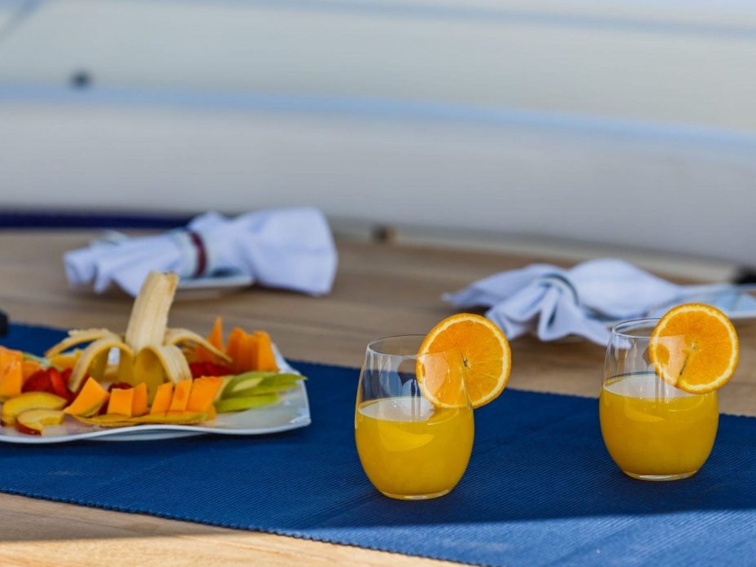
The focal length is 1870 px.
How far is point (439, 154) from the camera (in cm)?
242.6
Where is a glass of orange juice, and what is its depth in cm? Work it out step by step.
Position in the image: (651, 412)
Edge pixels: (614, 326), (681, 477)
Size in pixels = sqrt((681 - 614)^2 + (477 - 326)^2) = 165 px
Real size ≈ 11.2 cm
Depth = focal length * real size / size in pixels = 1870 * 11.2 / 165 = 126.9 cm
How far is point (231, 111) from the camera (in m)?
2.535
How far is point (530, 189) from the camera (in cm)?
236.6
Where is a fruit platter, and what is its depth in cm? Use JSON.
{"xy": [135, 381], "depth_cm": 147.3}
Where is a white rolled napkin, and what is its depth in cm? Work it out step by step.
Position in the image: (216, 250)
Edge pixels: (64, 263), (332, 245)
Size in pixels = sqrt((332 - 64)^2 + (263 - 245)^2) = 269 px
Real size ≈ 28.3 cm
Depth = focal length * real size / size in pixels = 1870 * 28.3 / 269 = 196.7 cm
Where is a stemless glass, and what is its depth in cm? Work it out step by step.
Position in the image: (411, 420)
Edge pixels: (399, 337), (422, 498)
Size in pixels = sqrt((422 - 399)^2 + (498 - 337)^2) = 163 px
Real size ≈ 10.8 cm
Depth = focal length * real size / size in pixels = 1870 * 10.8 / 163 = 123.9 cm
